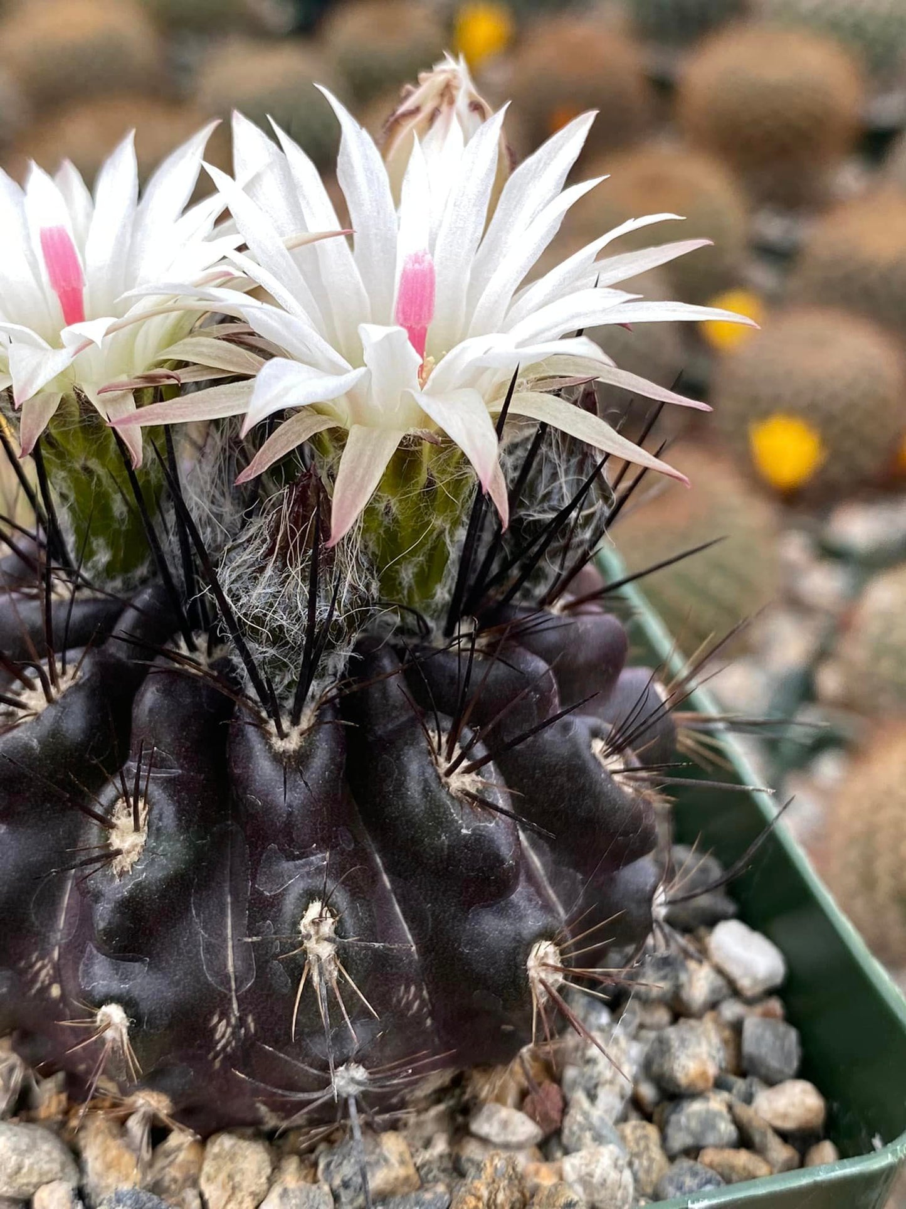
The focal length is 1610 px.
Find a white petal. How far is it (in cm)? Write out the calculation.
Location: (464, 232)
Edge pixels: (437, 346), (495, 114)
Span in pixels = √((495 − 437)² + (346 − 114)²) = 239 px
True span ≈ 2.0 cm
Distance = focal length × true span ÷ span in pixels = 1610 × 2.0 ÷ 239 = 13.5 cm
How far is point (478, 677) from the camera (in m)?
0.14
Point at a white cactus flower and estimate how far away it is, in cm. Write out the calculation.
Location: (422, 301)
Edge pixels: (209, 297), (745, 320)
Span in pixels = √((745 − 209)² + (320 − 297)²) = 536 px
True span ≈ 4.4 cm
Distance = focal length × true span ÷ span in pixels = 1610 × 4.4 ÷ 536 = 13.2 cm
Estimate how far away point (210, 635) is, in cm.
14.2
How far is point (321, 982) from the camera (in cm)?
13.2
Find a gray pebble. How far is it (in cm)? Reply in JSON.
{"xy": [697, 1126], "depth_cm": 15.8}
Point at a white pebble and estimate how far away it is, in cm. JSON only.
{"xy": [747, 958], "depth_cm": 17.5}
